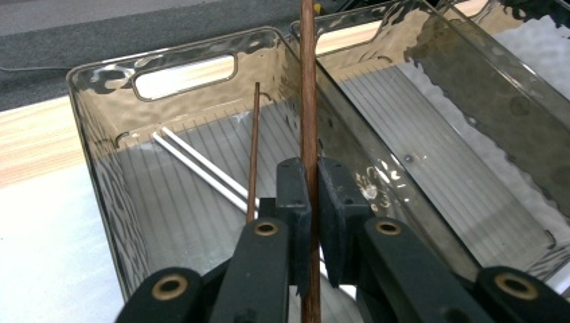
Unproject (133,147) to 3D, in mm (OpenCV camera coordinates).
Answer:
(-129, -13, 248)

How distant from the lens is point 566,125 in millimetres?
226

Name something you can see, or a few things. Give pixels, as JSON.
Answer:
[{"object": "brown chopstick", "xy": [308, 101]}]

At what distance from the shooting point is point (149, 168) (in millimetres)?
240

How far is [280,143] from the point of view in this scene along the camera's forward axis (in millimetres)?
270

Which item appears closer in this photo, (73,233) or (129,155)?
(73,233)

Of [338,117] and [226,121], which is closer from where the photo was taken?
[338,117]

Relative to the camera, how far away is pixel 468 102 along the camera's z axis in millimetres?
288

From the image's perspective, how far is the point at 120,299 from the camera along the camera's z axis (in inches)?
7.57

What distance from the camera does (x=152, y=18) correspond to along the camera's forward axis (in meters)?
1.229

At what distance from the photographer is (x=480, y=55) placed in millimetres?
264

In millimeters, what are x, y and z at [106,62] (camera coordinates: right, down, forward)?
(-121, -68, 198)

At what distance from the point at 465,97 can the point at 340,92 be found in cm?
16.2

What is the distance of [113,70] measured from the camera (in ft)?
0.674

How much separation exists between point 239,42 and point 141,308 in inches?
8.70

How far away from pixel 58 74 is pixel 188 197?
3.714 ft

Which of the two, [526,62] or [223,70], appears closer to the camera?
[223,70]
